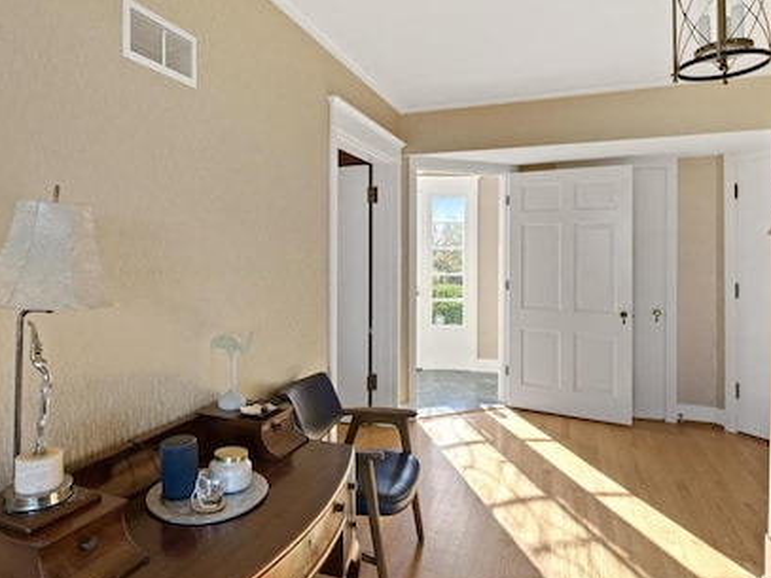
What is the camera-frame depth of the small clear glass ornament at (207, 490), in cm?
134.3
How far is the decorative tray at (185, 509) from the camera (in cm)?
133.5
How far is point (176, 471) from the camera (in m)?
1.36
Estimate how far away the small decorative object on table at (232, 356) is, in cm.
180.6
